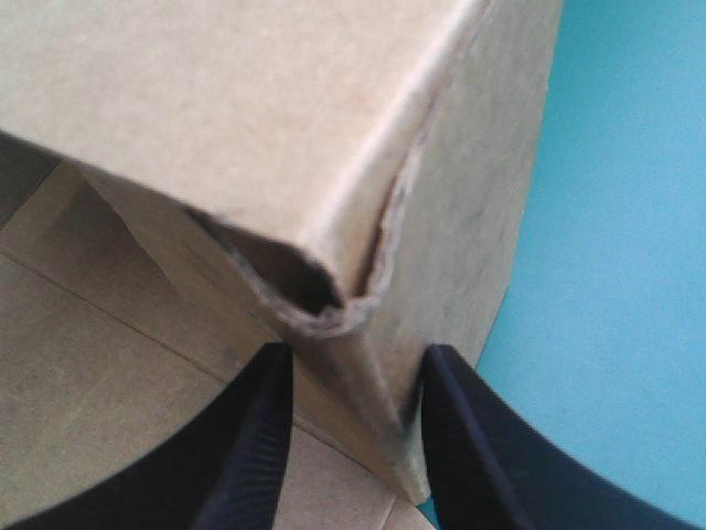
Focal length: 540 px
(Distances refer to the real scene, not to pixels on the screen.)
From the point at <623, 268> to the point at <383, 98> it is 22.0 cm.
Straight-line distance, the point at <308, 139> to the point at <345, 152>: 0.5 cm.
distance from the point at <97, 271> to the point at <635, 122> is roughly 29.0 cm
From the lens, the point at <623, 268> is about 24.7 cm away.
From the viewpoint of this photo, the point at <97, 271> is 29.4 cm away.
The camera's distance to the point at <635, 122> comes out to 27.8 cm.
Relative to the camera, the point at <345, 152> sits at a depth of 6.1 cm.
